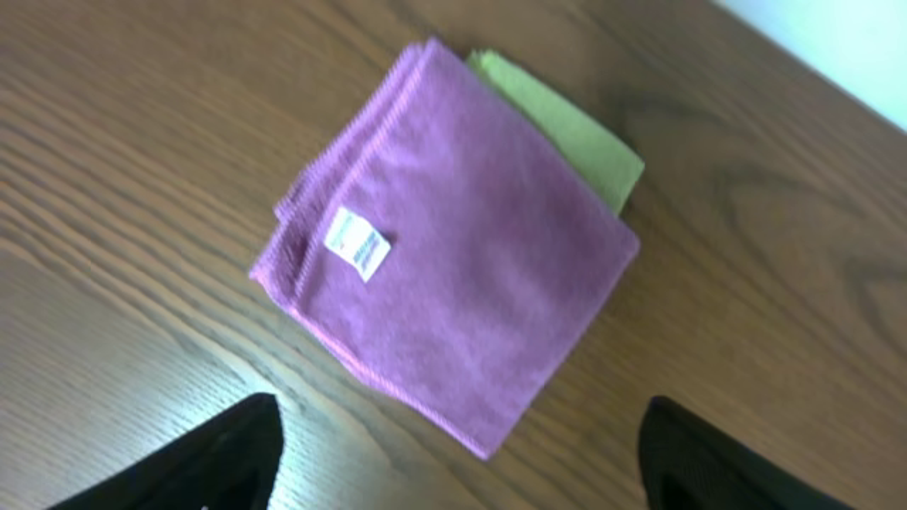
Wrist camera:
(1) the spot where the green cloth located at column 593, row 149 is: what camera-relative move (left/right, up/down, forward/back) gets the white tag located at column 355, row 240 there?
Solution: 12.5 cm right, 5.2 cm up and 3.7 cm forward.
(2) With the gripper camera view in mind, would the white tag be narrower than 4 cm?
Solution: Yep.
